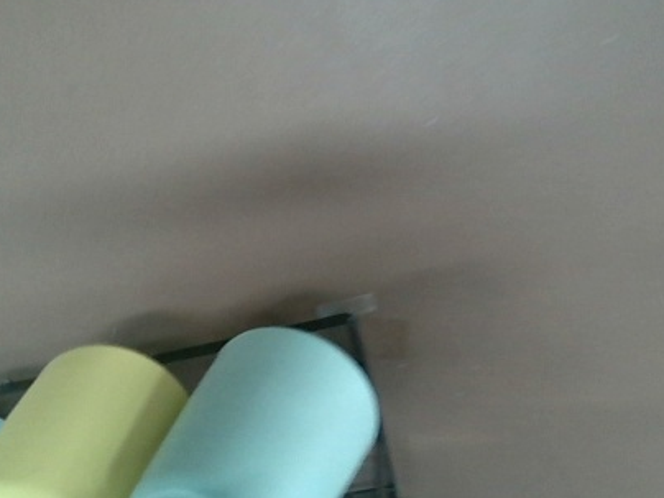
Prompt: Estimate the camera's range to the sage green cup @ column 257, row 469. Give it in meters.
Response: 0.200 meters

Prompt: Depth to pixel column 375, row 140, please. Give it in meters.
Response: 0.319 meters

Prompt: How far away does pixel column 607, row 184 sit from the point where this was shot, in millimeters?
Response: 321 millimeters

